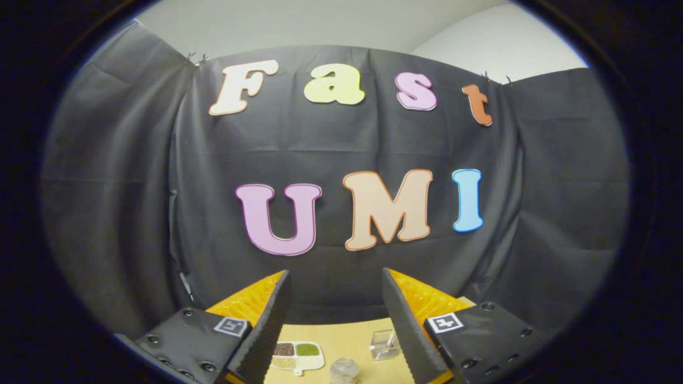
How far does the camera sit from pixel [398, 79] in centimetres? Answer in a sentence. It's 77.6 cm away.
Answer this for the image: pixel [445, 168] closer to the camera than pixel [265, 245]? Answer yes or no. no
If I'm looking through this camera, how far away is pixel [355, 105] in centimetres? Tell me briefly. 73.4 cm from the camera.
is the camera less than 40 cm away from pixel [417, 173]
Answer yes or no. no
